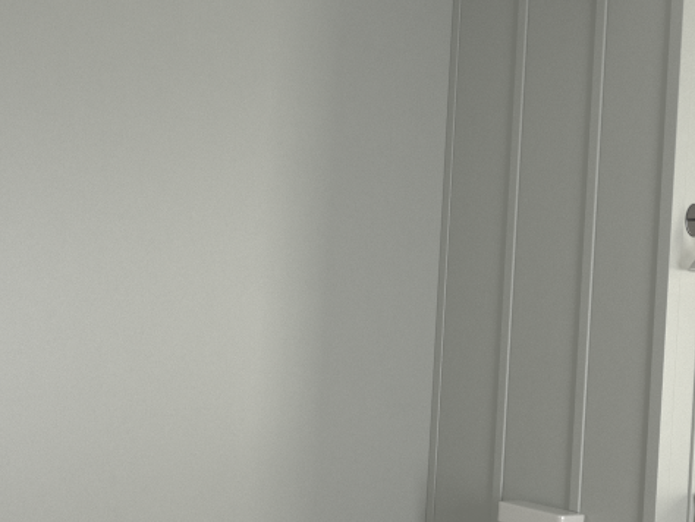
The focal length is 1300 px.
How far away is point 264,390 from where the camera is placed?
15.5 feet

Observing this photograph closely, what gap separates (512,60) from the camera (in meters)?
4.93

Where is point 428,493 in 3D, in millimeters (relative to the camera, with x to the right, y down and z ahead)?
(326, 933, 5164)

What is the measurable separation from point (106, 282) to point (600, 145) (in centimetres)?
177

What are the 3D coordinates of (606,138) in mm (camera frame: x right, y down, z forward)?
(898, -423, 4517)

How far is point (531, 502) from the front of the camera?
470 cm

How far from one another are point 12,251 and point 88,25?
79 cm

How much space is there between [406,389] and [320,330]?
1.58 ft

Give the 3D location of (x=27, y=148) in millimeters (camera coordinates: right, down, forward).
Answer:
(-1032, -360, 4196)

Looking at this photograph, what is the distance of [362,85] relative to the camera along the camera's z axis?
4.98 m

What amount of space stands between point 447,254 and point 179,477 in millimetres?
1422

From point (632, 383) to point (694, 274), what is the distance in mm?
416

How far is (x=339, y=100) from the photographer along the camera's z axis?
4.91 m

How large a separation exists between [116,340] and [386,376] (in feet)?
3.81

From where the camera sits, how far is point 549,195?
4731mm

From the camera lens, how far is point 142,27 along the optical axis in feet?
14.6

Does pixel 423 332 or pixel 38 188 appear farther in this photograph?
pixel 423 332

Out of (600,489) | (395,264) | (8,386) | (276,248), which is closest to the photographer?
(8,386)

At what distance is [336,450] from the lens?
4.91 m

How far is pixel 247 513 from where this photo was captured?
15.4 feet

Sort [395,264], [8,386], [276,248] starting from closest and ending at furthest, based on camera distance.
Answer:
1. [8,386]
2. [276,248]
3. [395,264]

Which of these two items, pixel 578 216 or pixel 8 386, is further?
pixel 578 216
